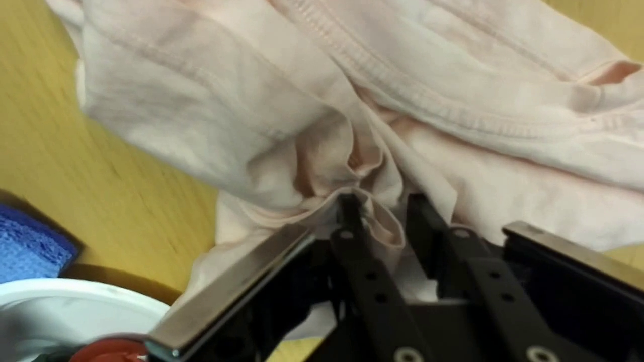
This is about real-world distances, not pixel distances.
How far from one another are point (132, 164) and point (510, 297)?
0.188 meters

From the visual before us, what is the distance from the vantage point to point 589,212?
172 mm

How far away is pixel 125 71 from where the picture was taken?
0.462 feet

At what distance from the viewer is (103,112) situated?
0.149 m

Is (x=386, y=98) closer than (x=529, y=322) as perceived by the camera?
No

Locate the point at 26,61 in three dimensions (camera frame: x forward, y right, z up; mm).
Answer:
(171, -137, 56)

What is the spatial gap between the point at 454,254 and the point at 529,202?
8.1 cm

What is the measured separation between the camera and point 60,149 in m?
0.195

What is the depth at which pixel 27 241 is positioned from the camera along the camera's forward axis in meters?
0.209

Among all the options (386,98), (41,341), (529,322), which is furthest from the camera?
(41,341)

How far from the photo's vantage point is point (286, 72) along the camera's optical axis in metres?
0.150

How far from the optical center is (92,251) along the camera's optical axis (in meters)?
0.233

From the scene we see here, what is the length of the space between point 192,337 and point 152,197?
0.491ft

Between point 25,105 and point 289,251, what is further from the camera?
point 25,105

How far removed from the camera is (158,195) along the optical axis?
0.688ft

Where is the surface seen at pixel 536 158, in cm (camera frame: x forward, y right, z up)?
(16.8, 9.7, 1.1)

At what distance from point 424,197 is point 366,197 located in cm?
2.6

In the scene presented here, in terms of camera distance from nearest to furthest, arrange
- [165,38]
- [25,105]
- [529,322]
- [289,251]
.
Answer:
[529,322]
[289,251]
[165,38]
[25,105]

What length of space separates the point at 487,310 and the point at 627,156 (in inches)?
5.31

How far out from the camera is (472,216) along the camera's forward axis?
17.2 cm

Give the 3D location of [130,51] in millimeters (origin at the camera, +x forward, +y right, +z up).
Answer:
(137, -71, 49)

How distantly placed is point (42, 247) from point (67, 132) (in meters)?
0.073
